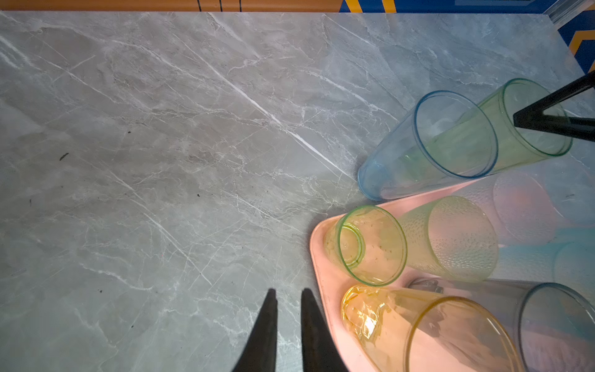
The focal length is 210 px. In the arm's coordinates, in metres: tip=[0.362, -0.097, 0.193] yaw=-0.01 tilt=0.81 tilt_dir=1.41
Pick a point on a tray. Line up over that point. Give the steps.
Tray: pixel (335, 282)
Where the gripper would land: (269, 273)
Gap right in the image ≈ 0.085 m
Gap up in the image ≈ -0.011 m
Image right, in the arm's axes = (cos(yaw), sin(yaw)) = (cos(-0.01), sin(-0.01)) = (1.000, -0.010)
Image up, in the arm's axes = (-sin(yaw), cos(yaw)) = (0.010, 1.000)
Move = gap right × image right + gap up × image up = 0.085 × (1.000, -0.010) + (-0.011) × (0.010, 1.000) = (0.085, -0.012) m
Goal = tip + move = (0.362, -0.097) + (0.085, -0.012) = (0.447, -0.109) m
Distance to move = √(0.085² + (-0.012)²) = 0.086 m
Lined up before the move (within 0.02 m)? 0.086 ≥ 0.02, so no
